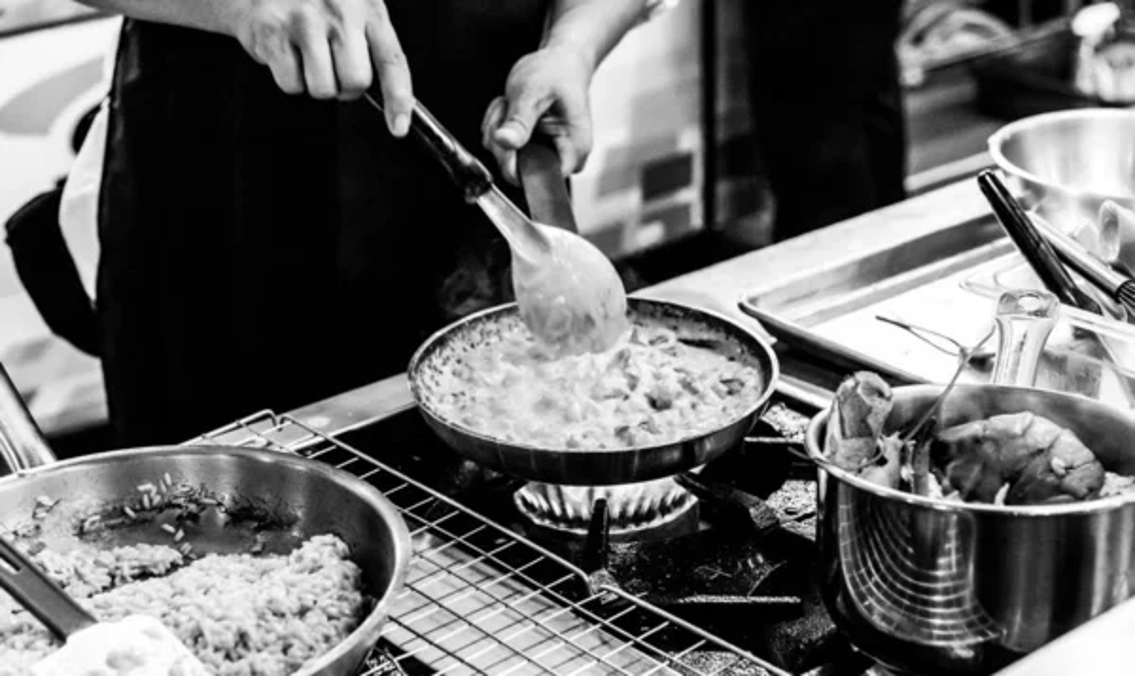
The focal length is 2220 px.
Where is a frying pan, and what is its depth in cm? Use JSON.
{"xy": [589, 461], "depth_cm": 142.6}
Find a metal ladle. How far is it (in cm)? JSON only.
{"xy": [540, 256], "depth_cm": 167.8}
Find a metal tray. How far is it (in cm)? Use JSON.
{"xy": [893, 292], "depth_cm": 182.1}
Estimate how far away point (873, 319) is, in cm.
176.4
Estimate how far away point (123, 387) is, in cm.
209.3
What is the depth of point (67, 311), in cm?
250.5
